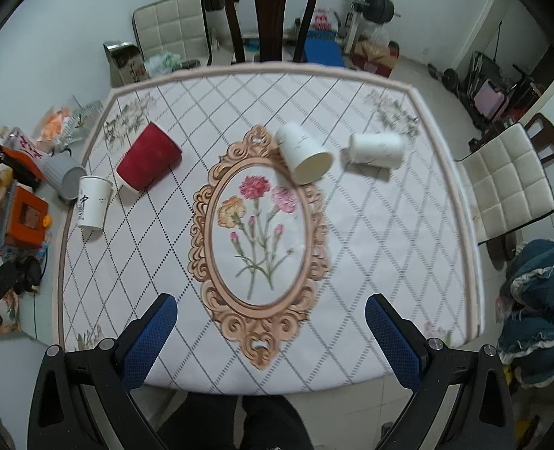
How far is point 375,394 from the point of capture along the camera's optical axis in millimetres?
834

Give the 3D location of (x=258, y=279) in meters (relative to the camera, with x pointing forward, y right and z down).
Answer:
(0.320, -0.027, 0.080)

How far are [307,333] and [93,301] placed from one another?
376 millimetres

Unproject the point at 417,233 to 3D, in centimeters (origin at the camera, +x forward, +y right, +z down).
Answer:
(35.5, 25.8, 1.5)

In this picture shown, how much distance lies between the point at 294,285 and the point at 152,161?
297mm

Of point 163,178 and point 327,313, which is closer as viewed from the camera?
point 327,313

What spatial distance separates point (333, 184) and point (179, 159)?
28.1cm

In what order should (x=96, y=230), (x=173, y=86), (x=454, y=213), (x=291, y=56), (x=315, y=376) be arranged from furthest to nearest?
(x=291, y=56) > (x=173, y=86) > (x=454, y=213) > (x=96, y=230) > (x=315, y=376)

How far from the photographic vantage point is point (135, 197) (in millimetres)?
352

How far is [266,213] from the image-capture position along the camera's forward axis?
35.2 centimetres

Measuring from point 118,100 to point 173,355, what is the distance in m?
0.633

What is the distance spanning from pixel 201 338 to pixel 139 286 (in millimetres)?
132

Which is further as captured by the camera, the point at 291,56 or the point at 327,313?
the point at 291,56

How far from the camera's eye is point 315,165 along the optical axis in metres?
0.333

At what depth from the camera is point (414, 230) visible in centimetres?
35.7

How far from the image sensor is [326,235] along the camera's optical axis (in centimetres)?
34.6

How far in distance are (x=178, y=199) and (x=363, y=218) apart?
31.1cm

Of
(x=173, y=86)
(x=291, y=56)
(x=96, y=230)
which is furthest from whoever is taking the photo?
(x=291, y=56)

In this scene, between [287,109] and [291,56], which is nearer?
[287,109]

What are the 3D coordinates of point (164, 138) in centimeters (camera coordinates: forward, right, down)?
(30.8, -17.7, -14.0)

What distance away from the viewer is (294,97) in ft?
1.441

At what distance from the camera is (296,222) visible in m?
0.350

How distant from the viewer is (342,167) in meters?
0.387
